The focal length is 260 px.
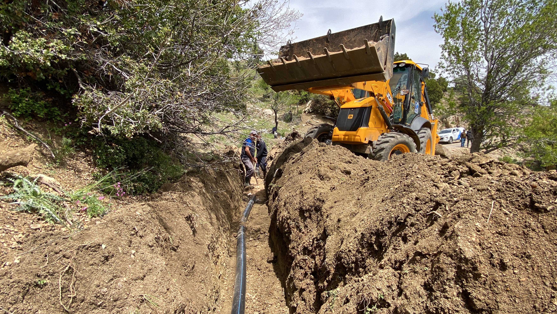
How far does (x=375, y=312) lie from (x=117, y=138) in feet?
13.7

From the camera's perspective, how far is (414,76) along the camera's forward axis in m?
7.09

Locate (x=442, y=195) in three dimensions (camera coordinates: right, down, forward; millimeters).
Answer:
(1582, 368, 2531)

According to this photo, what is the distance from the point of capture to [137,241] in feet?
9.27

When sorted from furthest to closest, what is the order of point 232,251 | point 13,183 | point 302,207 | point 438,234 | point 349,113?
1. point 349,113
2. point 232,251
3. point 302,207
4. point 13,183
5. point 438,234

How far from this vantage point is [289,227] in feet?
14.3

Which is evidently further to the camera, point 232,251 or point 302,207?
point 232,251

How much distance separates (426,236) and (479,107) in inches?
441

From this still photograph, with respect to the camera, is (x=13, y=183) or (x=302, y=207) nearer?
(x=13, y=183)

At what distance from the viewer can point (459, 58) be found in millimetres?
10875

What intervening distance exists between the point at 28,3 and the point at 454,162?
571 centimetres

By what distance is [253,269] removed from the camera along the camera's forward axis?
15.2ft

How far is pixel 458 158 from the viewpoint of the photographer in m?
3.07

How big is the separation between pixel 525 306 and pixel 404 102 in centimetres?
615

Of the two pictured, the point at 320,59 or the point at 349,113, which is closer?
the point at 320,59

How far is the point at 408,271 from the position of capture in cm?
217

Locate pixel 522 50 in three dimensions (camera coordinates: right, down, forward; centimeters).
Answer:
(897, -392, 964)

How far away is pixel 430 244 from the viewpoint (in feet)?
7.13

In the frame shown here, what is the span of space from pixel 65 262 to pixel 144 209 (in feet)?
3.71

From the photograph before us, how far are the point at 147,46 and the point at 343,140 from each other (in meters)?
4.40

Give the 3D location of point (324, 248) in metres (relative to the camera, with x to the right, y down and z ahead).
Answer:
(0.57, 1.14, 3.26)

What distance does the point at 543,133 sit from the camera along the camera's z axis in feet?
32.0

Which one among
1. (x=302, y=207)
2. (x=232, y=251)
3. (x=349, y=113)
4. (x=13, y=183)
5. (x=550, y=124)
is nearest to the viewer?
(x=13, y=183)
